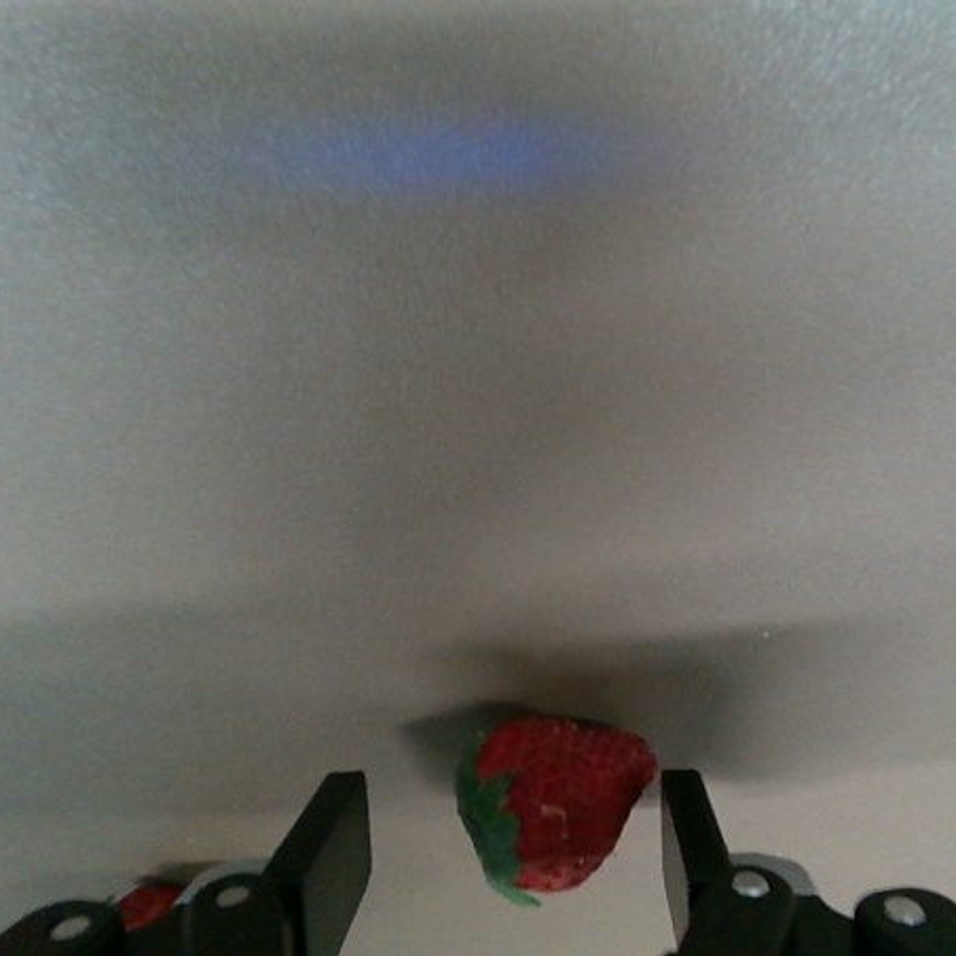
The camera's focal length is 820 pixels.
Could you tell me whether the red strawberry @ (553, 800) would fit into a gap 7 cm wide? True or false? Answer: True
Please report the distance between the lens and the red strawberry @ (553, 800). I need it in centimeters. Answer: It's roughly 15 cm from the lens.
